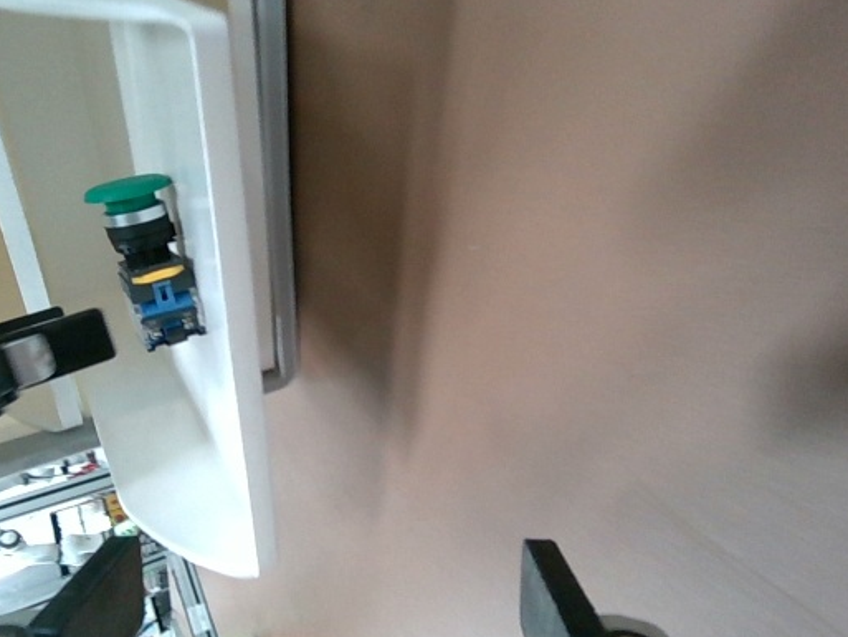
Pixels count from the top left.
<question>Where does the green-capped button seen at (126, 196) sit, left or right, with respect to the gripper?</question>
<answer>The green-capped button seen at (126, 196)? left.</answer>
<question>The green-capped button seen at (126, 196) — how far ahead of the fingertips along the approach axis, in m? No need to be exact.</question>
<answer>I'd say 0.17 meters.</answer>
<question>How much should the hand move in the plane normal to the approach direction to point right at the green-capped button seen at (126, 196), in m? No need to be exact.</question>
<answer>Go 0.11 meters to the left and 0.12 meters up.</answer>
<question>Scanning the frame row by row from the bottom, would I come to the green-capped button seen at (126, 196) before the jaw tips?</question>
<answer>No.</answer>
